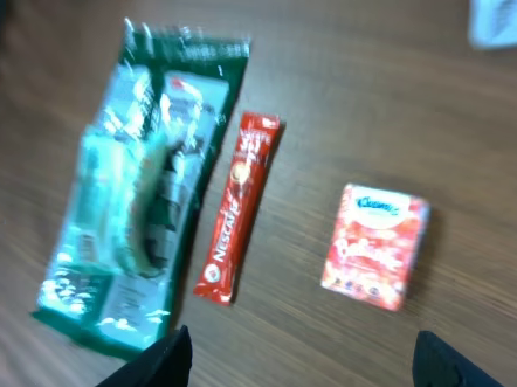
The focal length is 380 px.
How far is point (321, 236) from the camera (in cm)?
28.9
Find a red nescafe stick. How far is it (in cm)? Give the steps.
Location: (260, 126)
Endpoints: (211, 300), (263, 114)
Apparent size = sqrt((263 - 211)^2 + (300 - 114)^2) = 193 px
Physical size ≈ 15.6 cm
Depth = focal length * physical size / apparent size = 380 * 15.6 / 193 = 30.7 cm
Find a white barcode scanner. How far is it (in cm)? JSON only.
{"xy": [509, 22], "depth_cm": 23.5}
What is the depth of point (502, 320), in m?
0.242
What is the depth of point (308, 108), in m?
0.303
